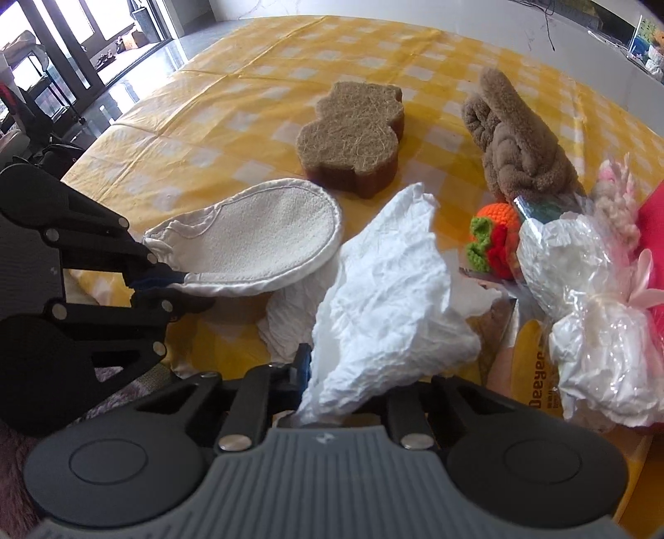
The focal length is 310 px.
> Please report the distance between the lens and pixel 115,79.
1575 mm
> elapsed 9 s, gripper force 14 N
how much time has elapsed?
9 s
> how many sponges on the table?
There is one sponge.
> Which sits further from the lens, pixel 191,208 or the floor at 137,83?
The floor at 137,83
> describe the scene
A black gripper is over a table covered with a yellow and white checked cloth, with crumpled white tissue between its jaws. A second black gripper on the left reaches toward a flat off-white fabric pad. A sponge, a twisted brown cloth and some plastic-wrapped items are also on the table.
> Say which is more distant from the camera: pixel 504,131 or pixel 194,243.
Pixel 194,243
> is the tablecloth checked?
Yes, it has a checked pattern.
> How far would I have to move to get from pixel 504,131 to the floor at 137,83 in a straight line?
2203 mm
